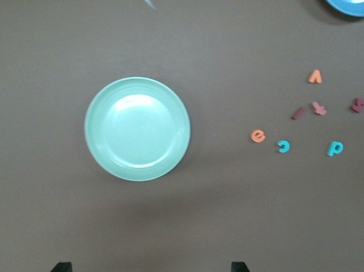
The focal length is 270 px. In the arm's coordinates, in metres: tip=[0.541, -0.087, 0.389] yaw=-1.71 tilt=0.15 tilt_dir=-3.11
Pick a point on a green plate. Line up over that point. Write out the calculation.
Green plate: pixel (138, 130)
Where the gripper would land: (159, 152)
Offset right in the picture ≈ -0.040 m
Offset up in the picture ≈ 0.046 m
Picture right, in the arm's axes = (cos(yaw), sin(yaw)) = (cos(-1.71), sin(-1.71)) = (-0.139, -0.990)
Picture up, in the arm's axes = (-sin(yaw), cos(yaw)) = (0.990, -0.139)
Move = offset right · picture right + offset up · picture up = -0.040 · (-0.139, -0.990) + 0.046 · (0.990, -0.139) = (0.051, 0.033) m
Target = tip + move = (0.541, -0.087) + (0.051, 0.033) = (0.592, -0.054) m
Length of the move = √(0.051² + 0.033²) = 0.061 m
Lined up before moving (within 0.02 m)? 0.061 ≥ 0.02, so no
